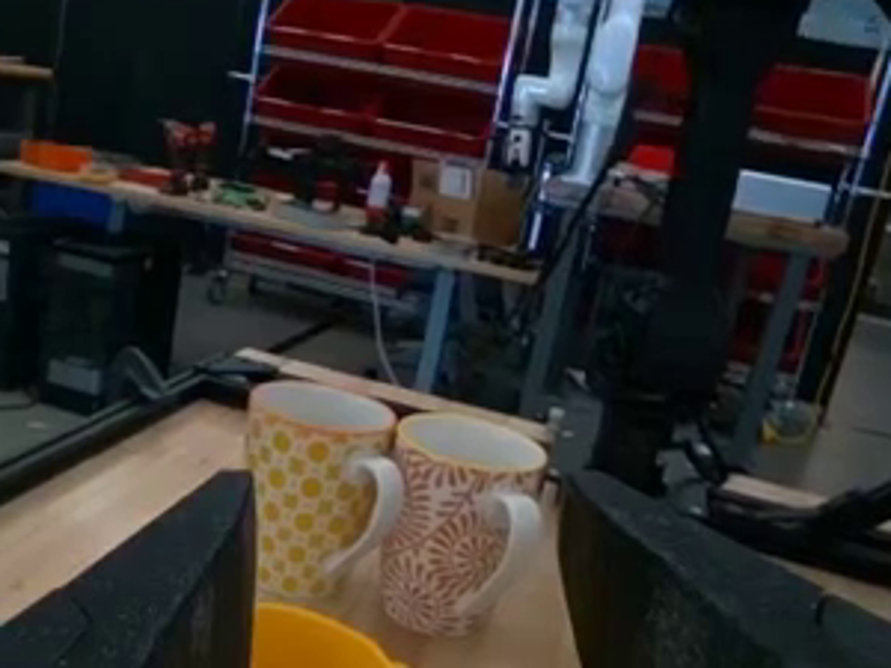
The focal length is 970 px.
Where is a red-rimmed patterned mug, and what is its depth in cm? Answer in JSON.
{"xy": [464, 538], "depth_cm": 51.7}
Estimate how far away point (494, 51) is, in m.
4.855
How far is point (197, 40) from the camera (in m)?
4.951
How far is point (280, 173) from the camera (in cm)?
393.8
